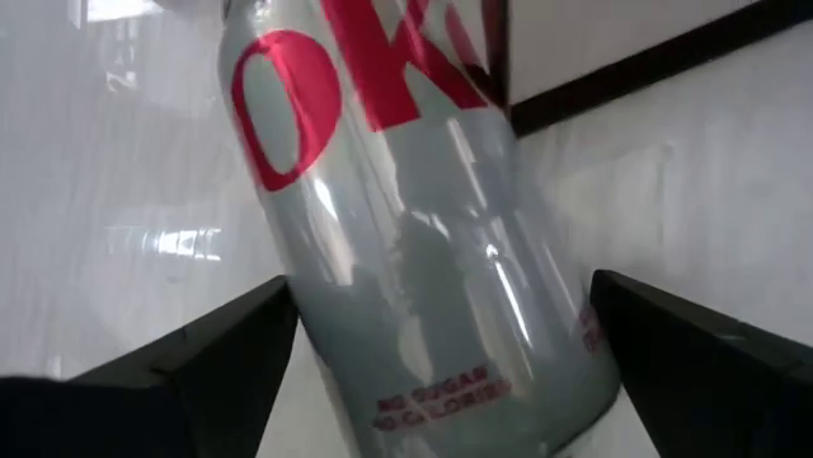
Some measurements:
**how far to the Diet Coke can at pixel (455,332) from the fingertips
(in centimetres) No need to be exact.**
3

